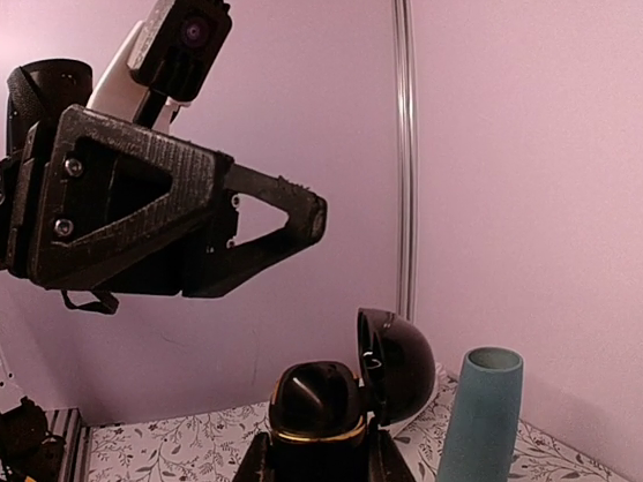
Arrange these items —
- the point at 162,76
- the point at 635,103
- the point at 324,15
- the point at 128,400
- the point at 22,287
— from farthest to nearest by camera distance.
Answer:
the point at 324,15 > the point at 128,400 > the point at 22,287 > the point at 635,103 > the point at 162,76

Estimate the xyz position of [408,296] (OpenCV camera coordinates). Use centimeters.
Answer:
(19.9, 12.8, 88.4)

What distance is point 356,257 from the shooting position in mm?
832

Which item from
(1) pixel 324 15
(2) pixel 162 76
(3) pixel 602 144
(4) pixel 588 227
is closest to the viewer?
(2) pixel 162 76

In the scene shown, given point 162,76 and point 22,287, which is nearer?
point 162,76

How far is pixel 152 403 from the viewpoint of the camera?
2.250 feet

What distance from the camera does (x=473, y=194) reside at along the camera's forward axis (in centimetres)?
69.2

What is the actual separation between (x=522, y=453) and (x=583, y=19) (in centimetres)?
66.9

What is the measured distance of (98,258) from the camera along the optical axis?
105 millimetres

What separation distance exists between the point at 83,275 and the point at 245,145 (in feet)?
2.05

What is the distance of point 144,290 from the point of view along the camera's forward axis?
0.501 ft

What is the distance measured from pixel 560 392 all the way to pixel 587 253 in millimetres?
230

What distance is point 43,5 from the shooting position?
19.39 inches

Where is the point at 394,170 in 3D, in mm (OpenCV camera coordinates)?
(159, -155, 843)

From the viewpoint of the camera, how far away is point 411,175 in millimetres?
838

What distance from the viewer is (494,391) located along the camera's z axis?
37.2cm

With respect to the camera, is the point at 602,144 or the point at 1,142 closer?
the point at 602,144

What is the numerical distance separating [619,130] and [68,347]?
3.143 ft

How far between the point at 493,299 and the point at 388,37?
0.59 metres

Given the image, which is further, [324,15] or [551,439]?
[324,15]

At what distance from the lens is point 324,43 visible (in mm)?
733

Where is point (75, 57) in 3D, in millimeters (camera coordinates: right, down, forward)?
(-427, -323, 542)

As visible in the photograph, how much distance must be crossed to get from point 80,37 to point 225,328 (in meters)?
0.61
